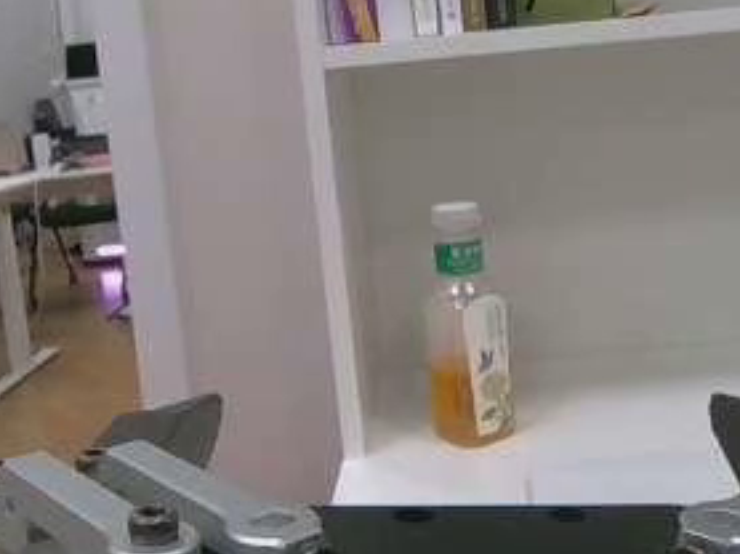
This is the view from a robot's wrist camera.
Query: How far is the small bottle at (467, 318) from where the picture was taken, in cm?
Result: Roughly 86.6 cm.
Query: Exceeds 14 cm in width: the small bottle at (467, 318)? Yes or no?
Result: No.
Query: Tell me the actual length of the small bottle at (467, 318). Answer in cm.
Result: Roughly 20.6 cm.
